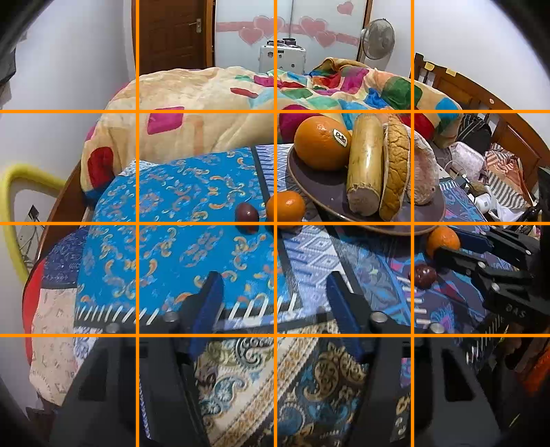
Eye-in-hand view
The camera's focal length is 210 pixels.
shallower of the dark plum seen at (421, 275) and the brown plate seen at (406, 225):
dark plum
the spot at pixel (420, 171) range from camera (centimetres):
19
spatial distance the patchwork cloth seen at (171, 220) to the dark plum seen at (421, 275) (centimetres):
23
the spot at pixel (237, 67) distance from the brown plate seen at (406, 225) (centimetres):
96
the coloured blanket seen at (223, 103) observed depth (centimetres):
44
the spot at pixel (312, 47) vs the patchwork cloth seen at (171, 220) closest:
patchwork cloth seen at (171, 220)
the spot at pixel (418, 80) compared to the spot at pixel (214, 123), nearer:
spot at pixel (214, 123)
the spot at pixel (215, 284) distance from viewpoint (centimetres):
10
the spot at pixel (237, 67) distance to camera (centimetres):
76
